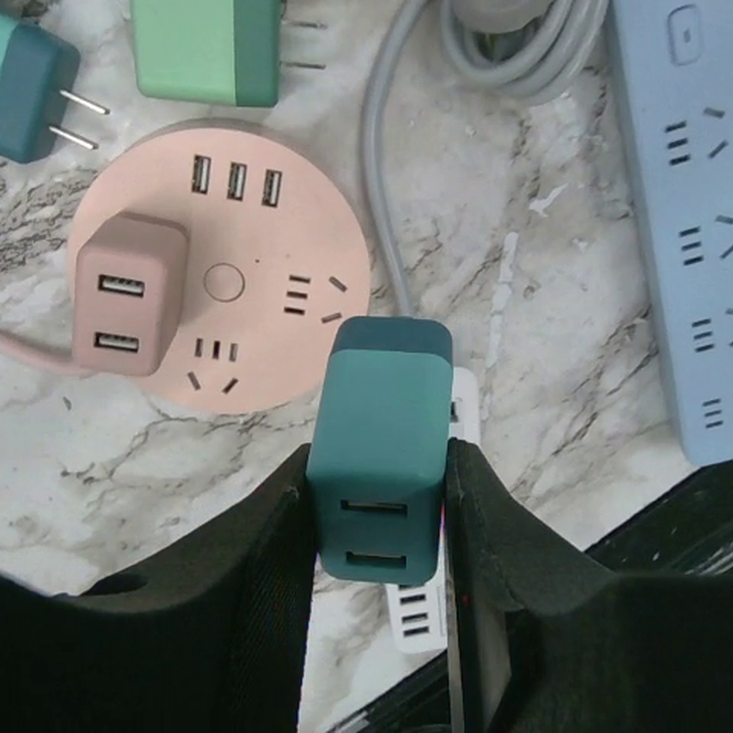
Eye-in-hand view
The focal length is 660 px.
If this photo is mirrored horizontally, which side of the white power strip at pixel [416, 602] will the pink round socket hub be on, left or right?
Answer:
Right.
The arm nudges the pink round socket hub directly toward the white power strip. In which image direction does the pink round socket hub move, right or left?
Answer:
Right.
Suppose we store range-from-camera for the teal charger plug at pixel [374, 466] and the white power strip. Which gets the maximum of the two ranges, the teal charger plug or the white power strip?
Answer:
The white power strip.
